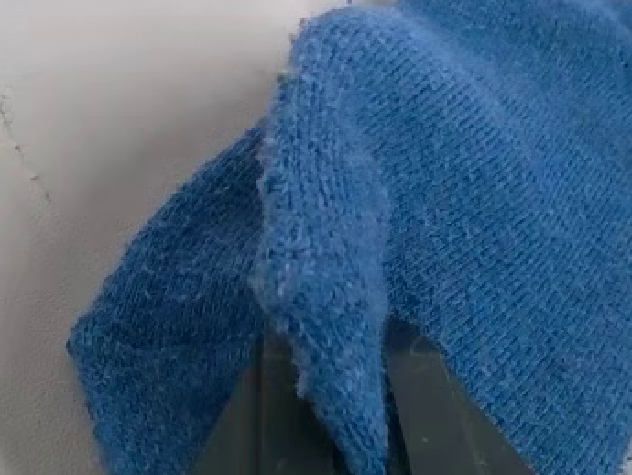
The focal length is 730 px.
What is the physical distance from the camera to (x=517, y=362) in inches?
4.20

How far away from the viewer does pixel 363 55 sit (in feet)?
0.342

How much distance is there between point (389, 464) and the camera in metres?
0.064

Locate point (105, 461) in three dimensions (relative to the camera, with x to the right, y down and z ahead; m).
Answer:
(-0.027, 0.028, 0.089)

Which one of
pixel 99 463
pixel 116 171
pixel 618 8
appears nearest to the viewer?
pixel 99 463

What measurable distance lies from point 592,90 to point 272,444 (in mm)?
119

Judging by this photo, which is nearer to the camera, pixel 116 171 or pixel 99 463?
pixel 99 463

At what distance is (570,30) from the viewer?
0.156 metres

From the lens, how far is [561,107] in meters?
0.150

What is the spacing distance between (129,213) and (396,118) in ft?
0.141

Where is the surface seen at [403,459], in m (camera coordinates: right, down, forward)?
(0.008, 0.020, 0.064)

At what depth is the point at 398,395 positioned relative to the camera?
0.069 meters

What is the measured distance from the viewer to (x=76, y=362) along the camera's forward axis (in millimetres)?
93

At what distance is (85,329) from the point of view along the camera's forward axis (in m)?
0.094

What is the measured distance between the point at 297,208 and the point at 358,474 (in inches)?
1.11

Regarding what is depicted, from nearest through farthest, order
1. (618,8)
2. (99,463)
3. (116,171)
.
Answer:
(99,463) → (116,171) → (618,8)

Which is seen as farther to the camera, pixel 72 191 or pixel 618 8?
pixel 618 8

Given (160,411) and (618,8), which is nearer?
(160,411)

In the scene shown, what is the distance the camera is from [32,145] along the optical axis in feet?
0.358

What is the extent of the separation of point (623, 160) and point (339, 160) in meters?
0.084

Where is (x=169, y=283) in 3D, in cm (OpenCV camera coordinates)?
(-2.0, 0.6, 9.8)

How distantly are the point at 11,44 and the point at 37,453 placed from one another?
0.225 feet

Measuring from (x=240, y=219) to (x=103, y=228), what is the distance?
2.1 centimetres
